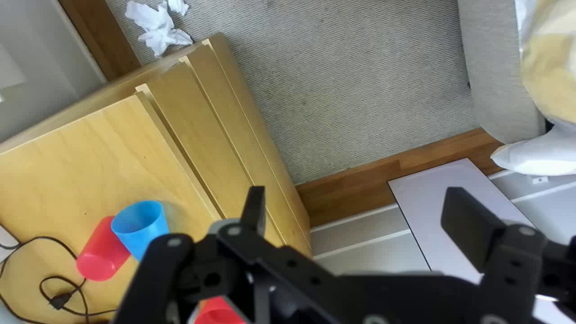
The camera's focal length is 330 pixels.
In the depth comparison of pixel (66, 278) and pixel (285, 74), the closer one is pixel (66, 278).
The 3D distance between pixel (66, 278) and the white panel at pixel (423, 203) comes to 3.6 ft.
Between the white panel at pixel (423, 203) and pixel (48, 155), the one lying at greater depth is the white panel at pixel (423, 203).
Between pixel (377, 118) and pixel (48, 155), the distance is 3.5 ft.
